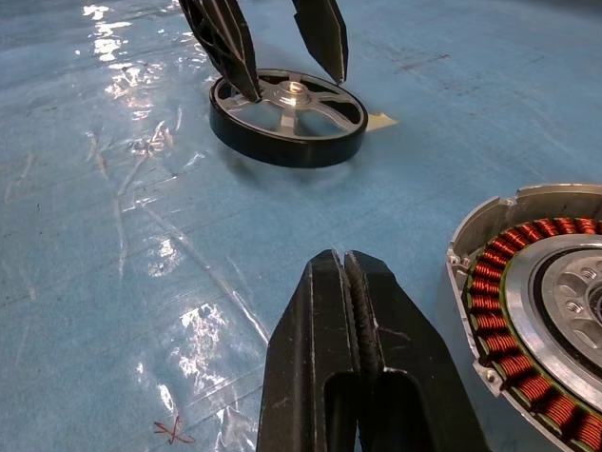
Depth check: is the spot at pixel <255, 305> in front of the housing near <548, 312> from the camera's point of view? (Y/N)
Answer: N
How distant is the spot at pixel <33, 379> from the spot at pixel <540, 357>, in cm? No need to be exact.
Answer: 15
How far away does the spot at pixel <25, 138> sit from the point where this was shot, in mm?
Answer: 233
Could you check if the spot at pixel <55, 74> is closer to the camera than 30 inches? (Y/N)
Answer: Y
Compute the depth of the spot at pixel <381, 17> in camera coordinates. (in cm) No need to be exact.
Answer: 39
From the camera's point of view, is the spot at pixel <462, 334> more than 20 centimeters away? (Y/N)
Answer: N
